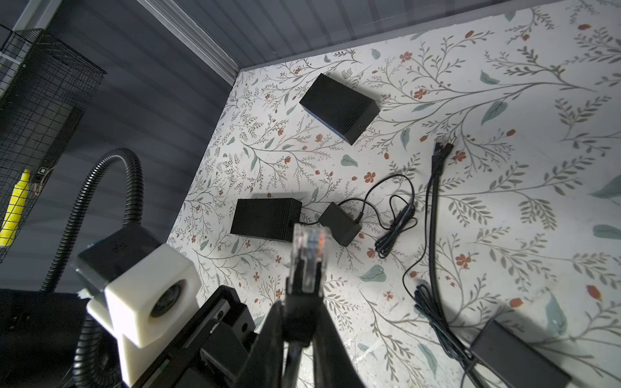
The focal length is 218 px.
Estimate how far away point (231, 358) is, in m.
0.136
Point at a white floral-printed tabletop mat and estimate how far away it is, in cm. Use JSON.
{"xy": [504, 110], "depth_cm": 24.9}
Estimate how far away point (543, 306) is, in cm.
18.9
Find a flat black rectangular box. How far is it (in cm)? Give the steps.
Location: (338, 105)
Opposite edges: (325, 125), (352, 90)
Size in pixels = √((352 − 325)² + (125 − 90)²) = 44 px
Real size ≈ 6.9 cm
Distance from the camera = focal length × real size / size in pixels = 218 × 6.9 / 44 = 34.2 cm
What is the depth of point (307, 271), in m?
0.075
